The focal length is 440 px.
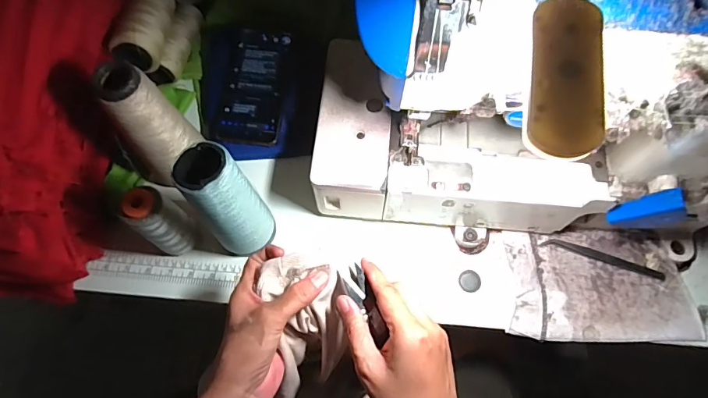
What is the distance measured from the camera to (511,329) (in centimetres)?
47.4

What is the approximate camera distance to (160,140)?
17.98 inches

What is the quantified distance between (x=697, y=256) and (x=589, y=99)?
1.455 feet

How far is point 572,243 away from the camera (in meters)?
0.511

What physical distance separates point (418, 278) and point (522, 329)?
123mm

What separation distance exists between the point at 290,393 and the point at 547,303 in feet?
0.966

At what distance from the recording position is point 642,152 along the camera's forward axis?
39.9 cm

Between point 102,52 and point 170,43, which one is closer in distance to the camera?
point 102,52

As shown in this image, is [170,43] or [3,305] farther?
[3,305]

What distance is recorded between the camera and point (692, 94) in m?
0.262

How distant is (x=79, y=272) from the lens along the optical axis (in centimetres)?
47.4

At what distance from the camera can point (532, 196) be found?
1.394 feet

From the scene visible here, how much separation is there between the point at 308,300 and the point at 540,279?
28.8 cm

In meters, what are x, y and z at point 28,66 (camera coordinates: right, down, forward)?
(-0.304, -0.123, 0.406)

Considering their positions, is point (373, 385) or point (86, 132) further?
point (86, 132)

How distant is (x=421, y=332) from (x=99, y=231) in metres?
0.399

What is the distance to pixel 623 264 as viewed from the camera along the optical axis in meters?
0.506

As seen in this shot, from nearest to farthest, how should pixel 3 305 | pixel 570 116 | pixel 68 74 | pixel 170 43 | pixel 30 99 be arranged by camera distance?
pixel 570 116, pixel 30 99, pixel 68 74, pixel 170 43, pixel 3 305

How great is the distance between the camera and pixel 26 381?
3.812ft

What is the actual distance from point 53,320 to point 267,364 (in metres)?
1.153

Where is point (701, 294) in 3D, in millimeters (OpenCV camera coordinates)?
(397, 109, 497)

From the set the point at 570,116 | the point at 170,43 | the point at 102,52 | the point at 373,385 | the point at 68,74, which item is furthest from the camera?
the point at 170,43

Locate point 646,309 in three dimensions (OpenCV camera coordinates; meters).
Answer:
(0.326, 0.123, 0.485)
